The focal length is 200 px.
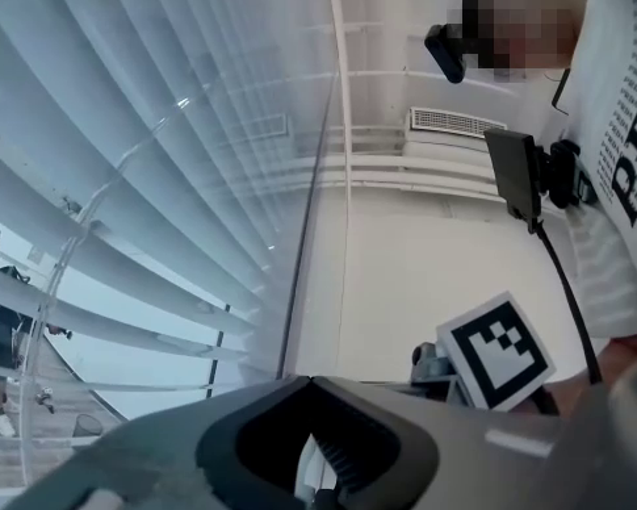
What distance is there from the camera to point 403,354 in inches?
50.61

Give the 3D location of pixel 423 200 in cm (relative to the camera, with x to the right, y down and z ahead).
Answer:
(112.5, -59.5, 199.5)

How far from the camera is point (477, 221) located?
5.933 feet

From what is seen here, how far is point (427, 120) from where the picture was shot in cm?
135.0

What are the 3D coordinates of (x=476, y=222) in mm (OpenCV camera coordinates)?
(1652, -362, 1803)

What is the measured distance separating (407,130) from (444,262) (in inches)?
45.67

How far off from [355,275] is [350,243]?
308 millimetres

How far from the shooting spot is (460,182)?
1.580 metres

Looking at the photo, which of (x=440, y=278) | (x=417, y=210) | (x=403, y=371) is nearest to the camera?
(x=403, y=371)

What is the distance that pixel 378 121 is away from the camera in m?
1.817

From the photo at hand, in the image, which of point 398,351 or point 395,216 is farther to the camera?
point 395,216

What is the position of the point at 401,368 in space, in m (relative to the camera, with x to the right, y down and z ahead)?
(0.605, 0.801, 1.239)

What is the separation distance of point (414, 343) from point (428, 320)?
222 mm

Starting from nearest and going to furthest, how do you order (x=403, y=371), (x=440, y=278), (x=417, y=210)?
(x=403, y=371)
(x=440, y=278)
(x=417, y=210)

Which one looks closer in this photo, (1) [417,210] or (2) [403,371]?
(2) [403,371]

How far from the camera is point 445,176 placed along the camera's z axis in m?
1.606

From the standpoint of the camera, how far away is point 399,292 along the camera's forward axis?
1512 mm

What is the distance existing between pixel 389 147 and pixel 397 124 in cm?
27.7

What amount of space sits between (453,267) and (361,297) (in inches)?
35.08

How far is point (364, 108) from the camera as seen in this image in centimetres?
173.5

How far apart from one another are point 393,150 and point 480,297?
62.72 inches

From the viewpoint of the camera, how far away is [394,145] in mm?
1821

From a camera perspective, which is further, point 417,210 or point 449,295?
point 417,210
